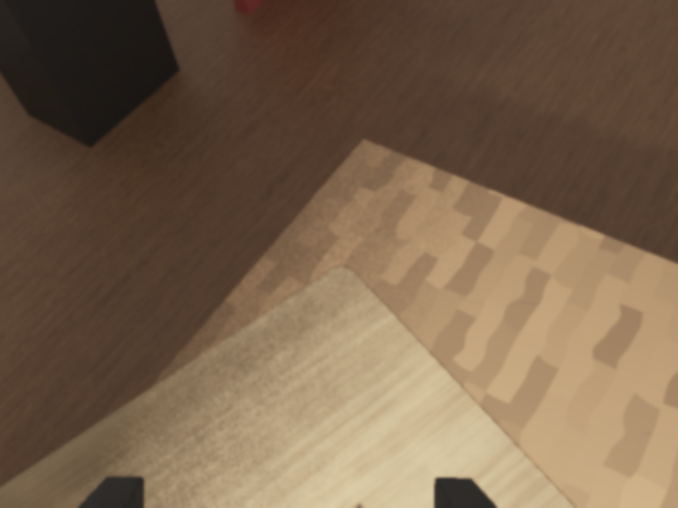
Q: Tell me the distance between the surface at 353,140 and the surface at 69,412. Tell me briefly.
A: 3.8 feet or so.
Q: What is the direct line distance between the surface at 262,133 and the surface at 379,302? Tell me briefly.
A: 5.0 feet
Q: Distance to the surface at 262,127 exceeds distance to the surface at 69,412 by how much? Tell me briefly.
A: 1.8 feet behind.
